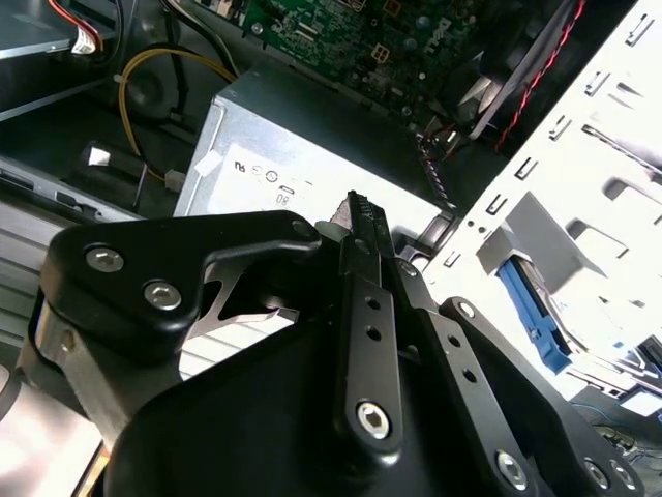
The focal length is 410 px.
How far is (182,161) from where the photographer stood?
340 millimetres

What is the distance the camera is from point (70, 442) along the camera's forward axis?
0.42 m

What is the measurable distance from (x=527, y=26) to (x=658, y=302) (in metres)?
0.40

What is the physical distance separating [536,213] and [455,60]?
0.14m

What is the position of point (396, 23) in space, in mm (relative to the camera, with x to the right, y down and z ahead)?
(49, -162, 296)

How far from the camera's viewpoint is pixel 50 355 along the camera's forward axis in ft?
0.26

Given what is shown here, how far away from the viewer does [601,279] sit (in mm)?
257

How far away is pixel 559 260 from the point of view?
0.28 metres

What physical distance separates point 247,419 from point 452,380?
0.129 ft

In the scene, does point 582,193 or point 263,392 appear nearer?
point 263,392

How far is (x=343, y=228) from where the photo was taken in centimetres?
13.8

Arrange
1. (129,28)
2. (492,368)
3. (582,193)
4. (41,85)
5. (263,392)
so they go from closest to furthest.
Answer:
(263,392), (492,368), (41,85), (129,28), (582,193)

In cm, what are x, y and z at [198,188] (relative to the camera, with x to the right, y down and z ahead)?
(-7.1, -3.1, 22.0)

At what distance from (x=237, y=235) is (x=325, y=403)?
1.85 inches

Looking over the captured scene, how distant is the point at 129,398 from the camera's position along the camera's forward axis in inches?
2.56

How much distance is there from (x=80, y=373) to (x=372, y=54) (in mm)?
295

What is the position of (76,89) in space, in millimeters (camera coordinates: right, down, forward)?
(-180, -111, 287)

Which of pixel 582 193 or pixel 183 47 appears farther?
pixel 582 193

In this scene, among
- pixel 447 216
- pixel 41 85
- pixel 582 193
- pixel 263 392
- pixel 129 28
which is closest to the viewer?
pixel 263 392

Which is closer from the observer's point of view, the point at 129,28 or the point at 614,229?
the point at 129,28

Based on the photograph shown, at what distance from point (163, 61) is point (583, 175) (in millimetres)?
371

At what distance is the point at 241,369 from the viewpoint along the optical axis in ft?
0.23

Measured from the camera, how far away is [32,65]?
236 mm
